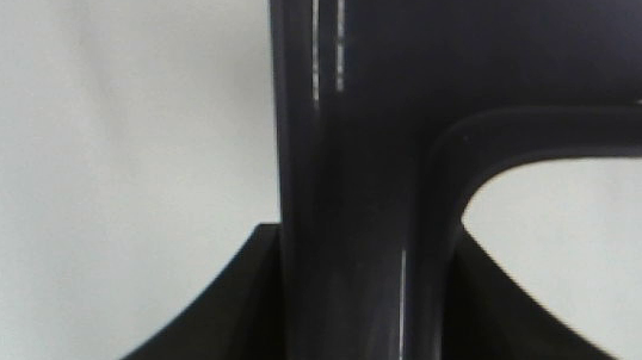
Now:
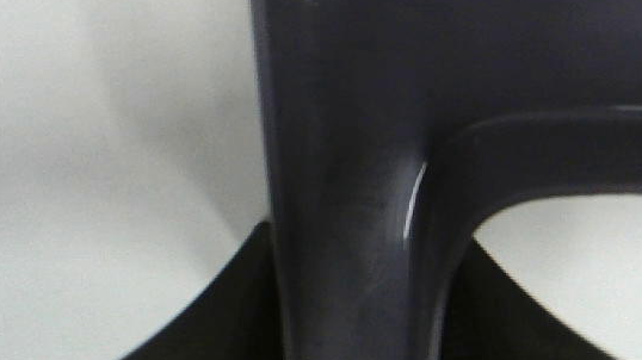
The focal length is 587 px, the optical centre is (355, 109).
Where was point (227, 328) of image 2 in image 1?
on the gripper
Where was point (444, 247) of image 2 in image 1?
on the gripper
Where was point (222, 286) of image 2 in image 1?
on the gripper
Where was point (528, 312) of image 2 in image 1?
on the gripper
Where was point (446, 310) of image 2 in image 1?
on the gripper
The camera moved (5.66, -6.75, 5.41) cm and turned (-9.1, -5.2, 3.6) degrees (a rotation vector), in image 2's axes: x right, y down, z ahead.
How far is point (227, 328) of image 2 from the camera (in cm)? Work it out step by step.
In image 1: it moves with the camera, so can't triangulate
Estimated depth: about 7.9 cm
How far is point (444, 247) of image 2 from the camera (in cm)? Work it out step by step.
In image 1: it moves with the camera, so can't triangulate
Estimated depth: about 10.6 cm
